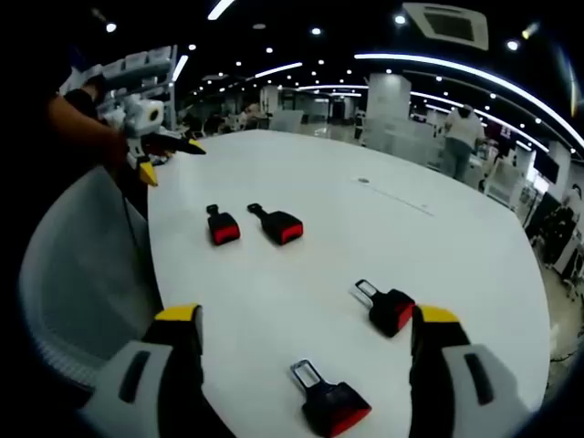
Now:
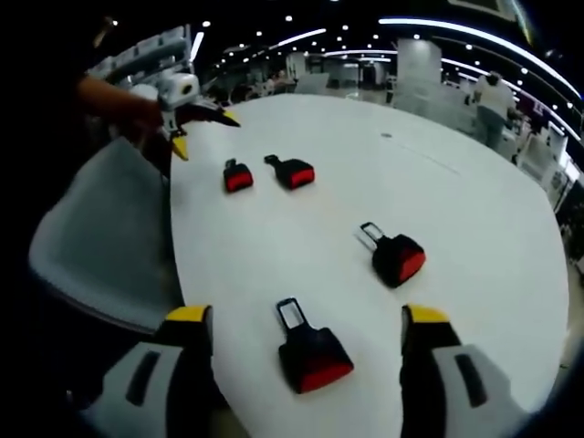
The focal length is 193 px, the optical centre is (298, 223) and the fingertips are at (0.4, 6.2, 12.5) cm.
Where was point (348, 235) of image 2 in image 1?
[343, 294]
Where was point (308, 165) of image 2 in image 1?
[296, 219]
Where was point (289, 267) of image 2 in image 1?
[293, 329]
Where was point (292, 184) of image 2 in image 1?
[282, 240]
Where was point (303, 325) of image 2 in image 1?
[320, 383]
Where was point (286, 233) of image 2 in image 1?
[283, 292]
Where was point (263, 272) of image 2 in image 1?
[268, 335]
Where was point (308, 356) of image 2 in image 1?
[331, 408]
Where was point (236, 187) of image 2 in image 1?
[224, 240]
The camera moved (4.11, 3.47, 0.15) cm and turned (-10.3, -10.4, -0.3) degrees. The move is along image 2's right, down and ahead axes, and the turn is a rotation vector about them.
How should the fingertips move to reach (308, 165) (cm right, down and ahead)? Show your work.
Match in image 1: (296, 219)
Lens distortion: small
Corrected for the turn = (296, 219) rotated by (10.3, 10.4, 0.3) degrees = (332, 183)
Disparity in x = 332 - 308 = 24 px
Pixels from centre = 332 - 298 = 34 px
Depth = (focal length * move right - pixels from centre * move ahead) / disparity = (193 * 4.11 - 34 * 0.15) / 24 = (793.23 - 5.1) / 24 = 788.13 / 24 = 32.8 cm
Right of the camera: about 1.8 cm
Down from the camera: about -10.1 cm
From the fingertips = (right, down, depth) - fingertips = (1.8, -10.1, 32.8) - (0.4, 6.2, 12.5) = (1.4, -16.3, 20.3) cm
Between the fingers? no
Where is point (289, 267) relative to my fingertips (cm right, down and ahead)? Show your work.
Match in image 1: (293, 329)
Lens distortion: noticeable, but triangulation still works here
Corrected for the turn = (293, 329) rotated by (10.3, 10.4, 0.3) degrees = (327, 288)
Disparity in x = 327 - 289 = 38 px
Pixels from centre = 327 - 298 = 29 px
Depth = (focal length * move right - pixels from centre * move ahead) / disparity = (193 * 4.11 - 29 * 0.15) / 38 = (793.23 - 4.35) / 38 = 788.88 / 38 = 20.8 cm
Right of the camera: about -1.0 cm
Down from the camera: about 4.9 cm
From the fingertips = (right, down, depth) - fingertips = (-1.0, 4.9, 20.8) - (0.4, 6.2, 12.5) = (-1.4, -1.3, 8.3) cm
Between the fingers? no
